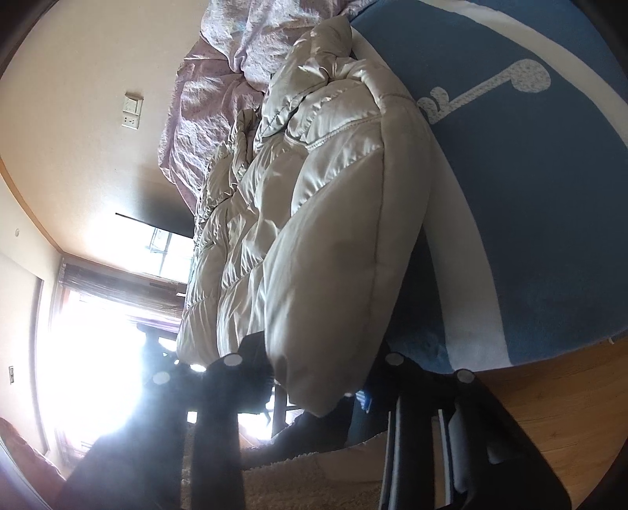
Taking depth into account, what's the distance between point (x=402, y=386) and point (x=382, y=59)?
[A] 0.139m [B] 0.282m
Answer: [B]
Taking depth into account, what's the distance between point (x=293, y=264) and point (x=502, y=220)?
[A] 0.198m [B] 0.400m [C] 0.048m [D] 0.098m
Answer: [D]
Taking depth into account, what's the distance between point (x=460, y=386) and point (x=171, y=230)?
[A] 1.534m [B] 3.180m [C] 0.740m
Answer: [A]
Depth check: which is nearer the camera, point (x=382, y=59) or point (x=293, y=264)?
[A] point (x=293, y=264) [B] point (x=382, y=59)
Answer: [A]
Find the distance between point (x=402, y=386) and the camera.
[A] 0.121m [B] 0.068m
Answer: [B]
